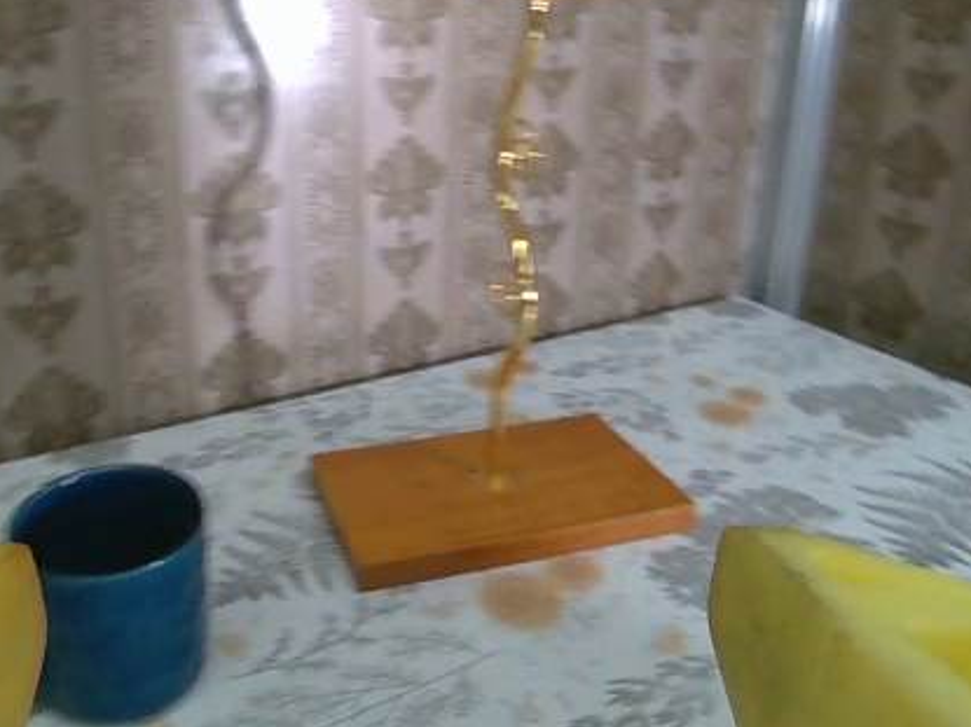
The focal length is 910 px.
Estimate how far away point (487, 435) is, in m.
0.571
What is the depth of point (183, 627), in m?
0.407
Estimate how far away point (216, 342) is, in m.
0.685
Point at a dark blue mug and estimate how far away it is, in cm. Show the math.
Location: (113, 536)
Edge pixels: (96, 468), (141, 718)
Apparent size = √((141 - 96)² + (718 - 468)²) = 254 px
Actual size ≈ 11.6 cm
Depth = focal length · actual size / apparent size = 910 · 11.6 / 254 = 41.6 cm
